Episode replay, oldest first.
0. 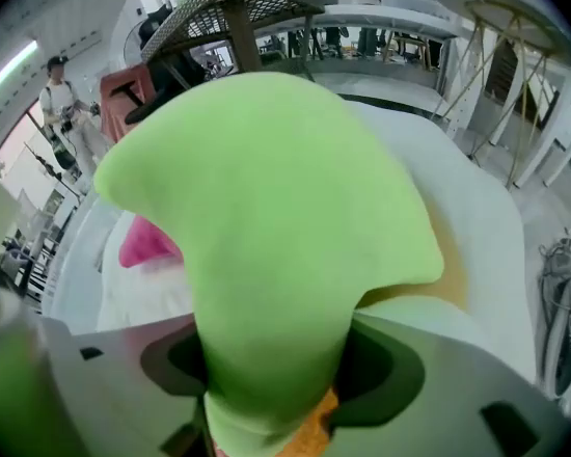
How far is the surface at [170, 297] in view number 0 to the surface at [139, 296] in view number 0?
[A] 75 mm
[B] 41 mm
[A]

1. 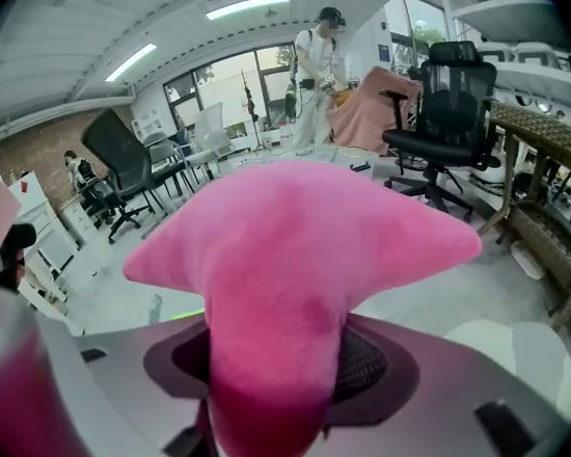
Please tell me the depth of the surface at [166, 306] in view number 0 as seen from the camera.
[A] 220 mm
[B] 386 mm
[A]

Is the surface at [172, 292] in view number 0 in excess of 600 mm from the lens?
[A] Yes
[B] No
[B]

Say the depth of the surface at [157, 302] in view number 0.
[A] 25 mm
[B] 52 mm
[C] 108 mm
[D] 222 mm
[D]

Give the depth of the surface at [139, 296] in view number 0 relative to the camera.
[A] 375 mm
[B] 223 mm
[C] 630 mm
[B]

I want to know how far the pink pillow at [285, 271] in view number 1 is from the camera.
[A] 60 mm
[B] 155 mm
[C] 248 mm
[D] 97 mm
[A]

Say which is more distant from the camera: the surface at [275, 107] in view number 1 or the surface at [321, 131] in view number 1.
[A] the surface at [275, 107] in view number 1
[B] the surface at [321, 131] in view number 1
[A]

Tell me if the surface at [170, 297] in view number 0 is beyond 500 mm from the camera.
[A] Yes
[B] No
[B]

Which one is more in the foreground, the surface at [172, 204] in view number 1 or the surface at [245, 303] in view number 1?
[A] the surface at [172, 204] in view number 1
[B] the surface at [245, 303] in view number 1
[B]

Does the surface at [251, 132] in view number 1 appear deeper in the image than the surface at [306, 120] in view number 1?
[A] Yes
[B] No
[A]

